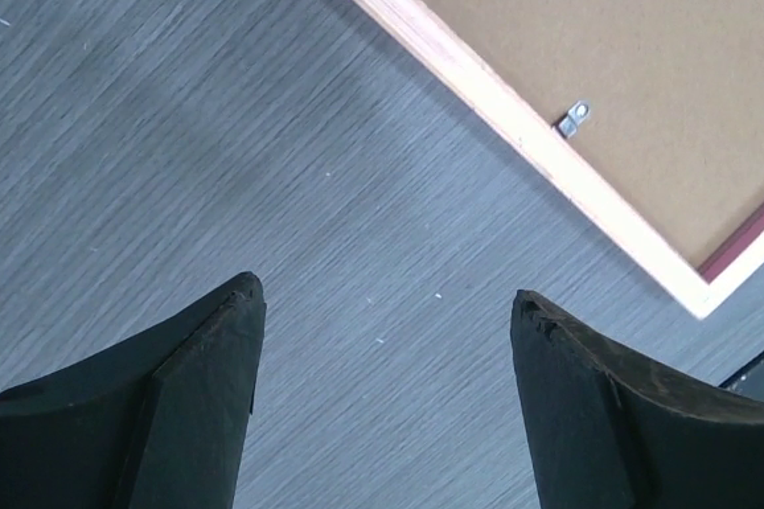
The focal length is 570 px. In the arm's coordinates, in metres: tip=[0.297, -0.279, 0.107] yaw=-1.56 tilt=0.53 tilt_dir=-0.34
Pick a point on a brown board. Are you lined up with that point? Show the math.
Brown board: pixel (694, 16)
Spot straight below the gripper: (346, 188)
Gap right in the image ≈ 0.147 m
Gap up in the image ≈ 0.067 m
Image right, in the arm's axes = (cos(yaw), sin(yaw)) = (cos(-1.56), sin(-1.56)) = (0.011, -1.000)
Image up, in the arm's axes = (-sin(yaw), cos(yaw)) = (1.000, 0.011)
Move = gap right × image right + gap up × image up = 0.147 × (0.011, -1.000) + 0.067 × (1.000, 0.011) = (0.069, -0.146) m
New position = tip + move = (0.297, -0.279) + (0.069, -0.146) = (0.366, -0.425) m
Distance to move = √(0.069² + (-0.146)²) = 0.161 m
Lined up (within 0.02 m)? 0.161 ≥ 0.02, so no
